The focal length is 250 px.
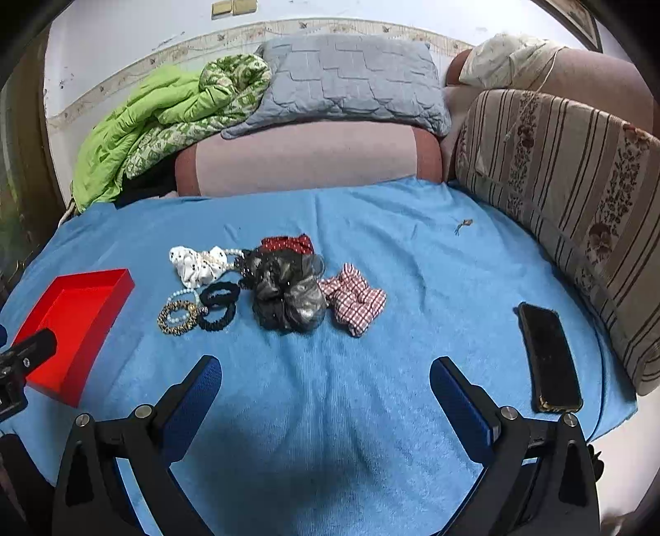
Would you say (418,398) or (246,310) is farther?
(246,310)

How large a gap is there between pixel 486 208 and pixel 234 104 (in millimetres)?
717

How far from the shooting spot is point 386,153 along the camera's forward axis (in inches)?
24.43

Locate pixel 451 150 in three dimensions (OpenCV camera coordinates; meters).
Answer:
(0.382, -0.406, 0.625)

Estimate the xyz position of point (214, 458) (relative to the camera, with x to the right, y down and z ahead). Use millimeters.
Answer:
(-93, 146, 159)

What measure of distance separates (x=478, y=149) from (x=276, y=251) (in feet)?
1.999

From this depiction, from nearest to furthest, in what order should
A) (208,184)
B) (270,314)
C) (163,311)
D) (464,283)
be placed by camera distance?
1. (270,314)
2. (163,311)
3. (464,283)
4. (208,184)

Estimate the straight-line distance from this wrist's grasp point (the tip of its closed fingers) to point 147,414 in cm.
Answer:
9.2

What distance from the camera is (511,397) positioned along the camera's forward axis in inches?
7.29

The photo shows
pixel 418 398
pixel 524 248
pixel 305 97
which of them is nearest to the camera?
pixel 418 398

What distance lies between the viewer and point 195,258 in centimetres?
32.7

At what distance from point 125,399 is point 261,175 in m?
0.609

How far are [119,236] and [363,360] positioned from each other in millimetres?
618

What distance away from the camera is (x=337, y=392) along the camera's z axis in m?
0.214

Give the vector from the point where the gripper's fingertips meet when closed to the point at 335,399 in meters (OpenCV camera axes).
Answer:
(0.007, 0.067, 0.079)

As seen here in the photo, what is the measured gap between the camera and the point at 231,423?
18.8 centimetres

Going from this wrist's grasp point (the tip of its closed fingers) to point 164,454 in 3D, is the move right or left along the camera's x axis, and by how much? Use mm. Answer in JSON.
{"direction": "left", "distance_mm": 50}

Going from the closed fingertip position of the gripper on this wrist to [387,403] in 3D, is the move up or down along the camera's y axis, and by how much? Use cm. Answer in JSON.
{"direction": "down", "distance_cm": 7.0}

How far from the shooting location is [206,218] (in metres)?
0.509

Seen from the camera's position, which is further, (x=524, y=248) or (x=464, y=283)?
(x=524, y=248)

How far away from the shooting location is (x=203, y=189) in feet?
2.059

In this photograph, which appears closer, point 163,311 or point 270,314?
point 270,314

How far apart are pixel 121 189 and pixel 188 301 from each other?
692 millimetres

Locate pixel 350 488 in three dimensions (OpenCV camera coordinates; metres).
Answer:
(0.019, 0.158, 0.147)

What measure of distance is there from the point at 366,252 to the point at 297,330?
0.594 feet

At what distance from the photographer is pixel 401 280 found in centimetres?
33.4

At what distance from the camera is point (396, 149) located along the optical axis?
0.619 meters
